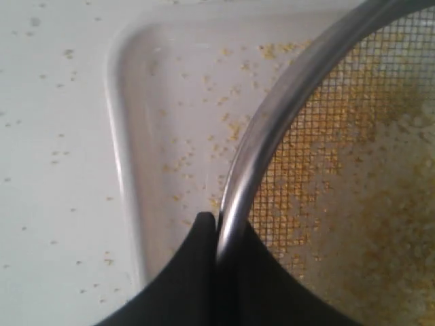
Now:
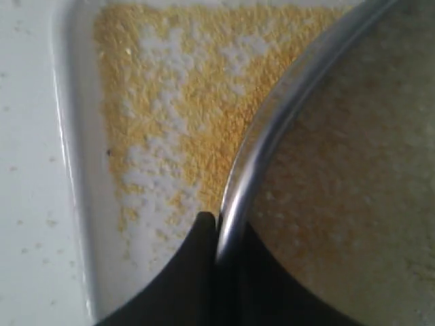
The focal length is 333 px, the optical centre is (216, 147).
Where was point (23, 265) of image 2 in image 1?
[84, 304]
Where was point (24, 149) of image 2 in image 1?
[83, 189]
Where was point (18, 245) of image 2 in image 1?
[79, 284]
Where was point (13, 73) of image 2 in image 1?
[72, 118]
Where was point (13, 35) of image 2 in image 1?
[70, 83]
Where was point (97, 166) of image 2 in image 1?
[152, 200]
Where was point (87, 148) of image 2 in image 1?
[142, 184]
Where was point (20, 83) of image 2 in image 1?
[78, 127]
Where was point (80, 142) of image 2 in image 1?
[135, 178]
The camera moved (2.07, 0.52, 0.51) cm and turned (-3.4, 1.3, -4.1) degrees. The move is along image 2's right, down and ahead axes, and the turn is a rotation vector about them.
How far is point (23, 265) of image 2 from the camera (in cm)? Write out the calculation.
In image 1: (84, 304)
Lens distortion: small
With the camera's turn undone = (84, 304) rotated by (3.4, -1.3, 4.1) degrees = (69, 272)
Disparity in x = 69 - 23 = 46 px
Pixels from centre = 69 - 216 = -147 px
Depth = (focal length · move right - pixels from centre · move ahead) / disparity = (333 · 2.07 - (-147) · 0.51) / 46 = (689.31 - (-74.97)) / 46 = 764.28 / 46 = 16.6 cm
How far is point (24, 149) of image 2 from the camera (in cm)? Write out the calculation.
In image 1: (83, 189)
Lens distortion: small
With the camera's turn undone = (83, 189) rotated by (3.4, -1.3, 4.1) degrees = (73, 159)
Disparity in x = 73 - 24 = 49 px
Pixels from centre = 73 - 216 = -143 px
Depth = (focal length · move right - pixels from centre · move ahead) / disparity = (333 · 2.07 - (-143) · 0.51) / 49 = (689.31 - (-72.93)) / 49 = 762.24 / 49 = 15.6 cm
